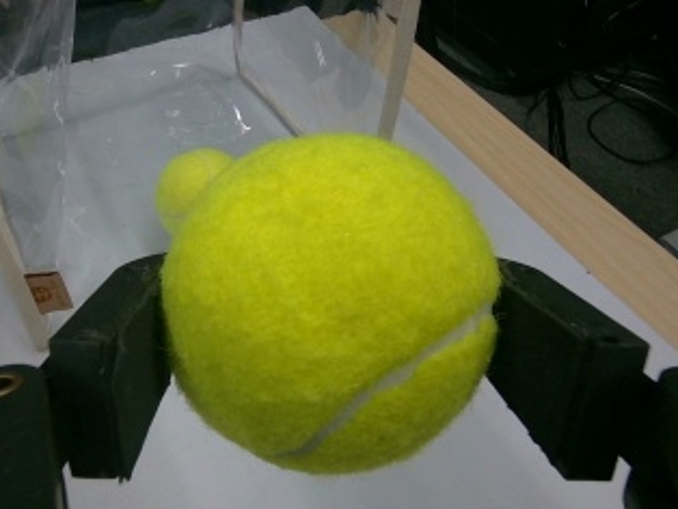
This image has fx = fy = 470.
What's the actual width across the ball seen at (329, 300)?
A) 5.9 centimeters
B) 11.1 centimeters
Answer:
A
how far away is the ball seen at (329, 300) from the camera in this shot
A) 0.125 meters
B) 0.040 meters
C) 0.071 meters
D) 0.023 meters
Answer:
C
